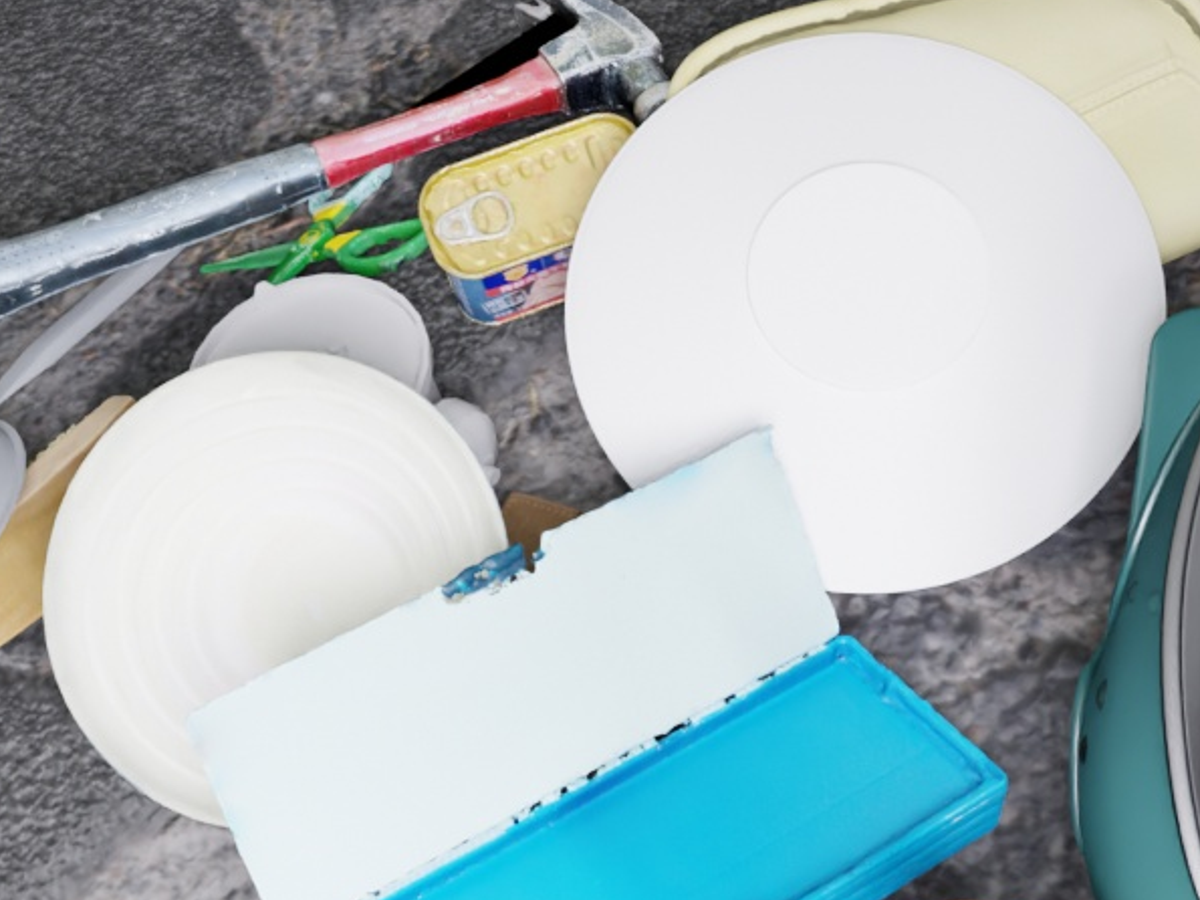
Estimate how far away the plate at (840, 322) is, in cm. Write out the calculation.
Edge pixels: (563, 315), (1164, 315)
Real size across the view ≈ 22.7 cm
Size in the image = 1164 - 563 = 601 px
Focal length ≈ 1850 px
Depth = focal length · real size / size in the image = 1850 · 22.7 / 601 = 69.9 cm
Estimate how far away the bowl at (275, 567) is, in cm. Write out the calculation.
Edge pixels: (77, 726), (416, 390)
Real size across the view ≈ 18.0 cm
Size in the image = √((416 - 77)² + (726 - 390)²) = 477 px
Depth = focal length · real size / size in the image = 1850 · 18.0 / 477 = 69.8 cm
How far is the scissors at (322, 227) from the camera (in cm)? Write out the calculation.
Edge pixels: (202, 266), (388, 179)
Real size across the view ≈ 9.4 cm
Size in the image = √((388 - 202)² + (266 - 179)²) = 205 px
Depth = focal length · real size / size in the image = 1850 · 9.4 / 205 = 84.8 cm
